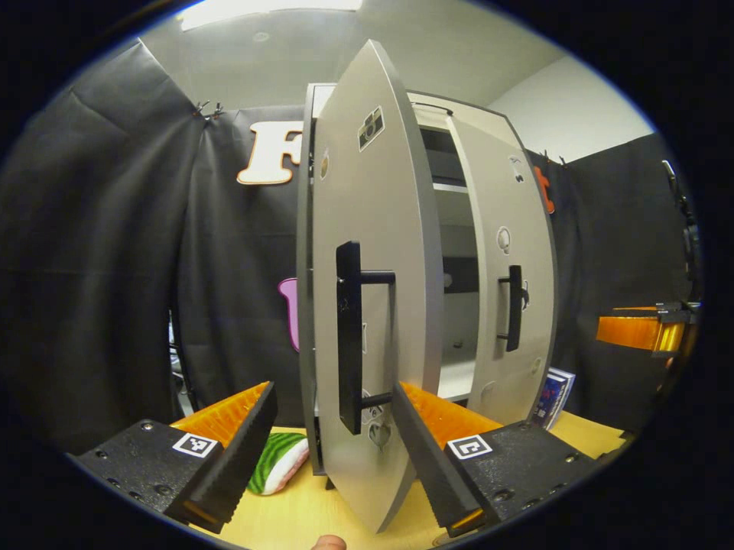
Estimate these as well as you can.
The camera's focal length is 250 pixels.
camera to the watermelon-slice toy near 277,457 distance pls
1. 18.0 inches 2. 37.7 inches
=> 1.
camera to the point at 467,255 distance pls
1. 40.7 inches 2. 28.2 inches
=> 2.
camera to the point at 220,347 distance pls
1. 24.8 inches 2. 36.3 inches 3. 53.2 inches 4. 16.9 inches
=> 1.
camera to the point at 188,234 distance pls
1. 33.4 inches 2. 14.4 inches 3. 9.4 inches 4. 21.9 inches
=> 4.
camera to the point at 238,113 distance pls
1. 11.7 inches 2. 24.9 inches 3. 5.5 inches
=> 2.
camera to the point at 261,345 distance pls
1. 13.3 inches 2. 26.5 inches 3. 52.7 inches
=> 2.
